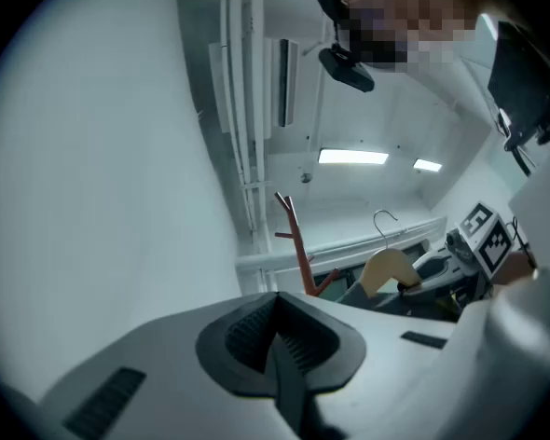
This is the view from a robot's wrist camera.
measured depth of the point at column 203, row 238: 0.86 m
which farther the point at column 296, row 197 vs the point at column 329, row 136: the point at column 296, row 197
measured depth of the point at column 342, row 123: 1.60 m
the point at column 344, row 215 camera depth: 2.22 m
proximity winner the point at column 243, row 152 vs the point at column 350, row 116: the point at column 243, row 152
